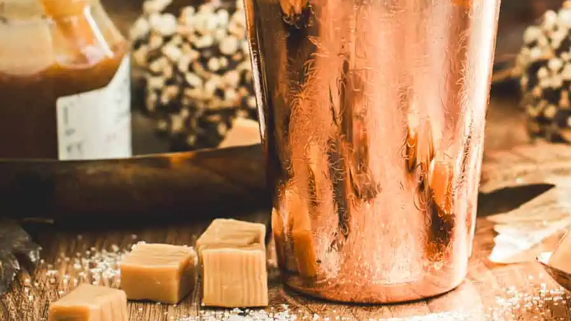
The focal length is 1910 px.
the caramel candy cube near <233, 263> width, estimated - 2 centimeters
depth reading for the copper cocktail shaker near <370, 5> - 60 centimeters
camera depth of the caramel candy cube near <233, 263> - 61 centimeters
